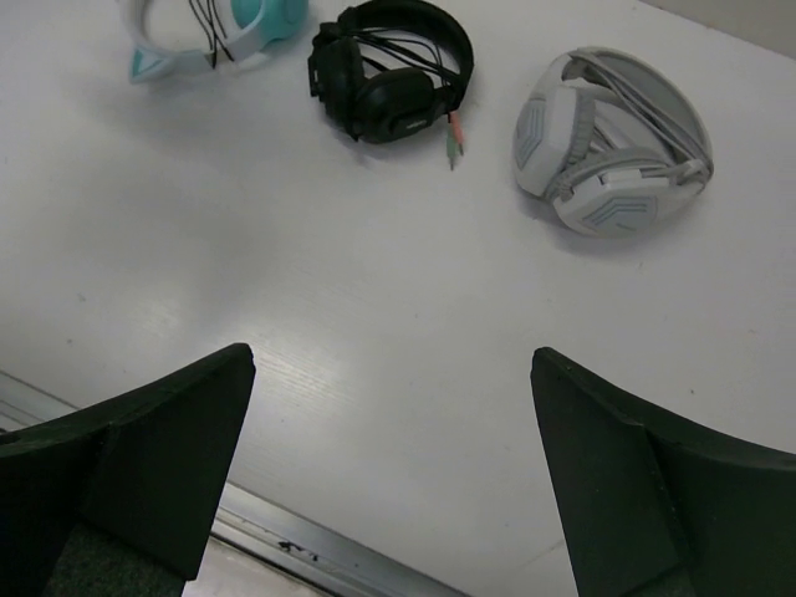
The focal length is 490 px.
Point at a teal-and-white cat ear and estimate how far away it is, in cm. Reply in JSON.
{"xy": [147, 65], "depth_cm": 49.6}
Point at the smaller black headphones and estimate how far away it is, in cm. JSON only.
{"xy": [382, 108], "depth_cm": 45.6}
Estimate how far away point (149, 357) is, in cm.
42.8
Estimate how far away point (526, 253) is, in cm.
48.5
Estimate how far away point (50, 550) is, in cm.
6.8
